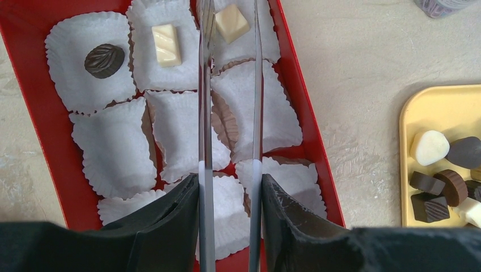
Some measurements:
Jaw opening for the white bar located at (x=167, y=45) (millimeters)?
The width across the white bar located at (x=167, y=45) works out to 21 millimeters.

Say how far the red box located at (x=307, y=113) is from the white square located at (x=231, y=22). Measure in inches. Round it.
The estimated distance from the white square located at (x=231, y=22) to the red box located at (x=307, y=113) is 4 inches.

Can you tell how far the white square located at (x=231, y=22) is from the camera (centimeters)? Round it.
The range from the camera to the white square located at (x=231, y=22) is 22 centimeters.

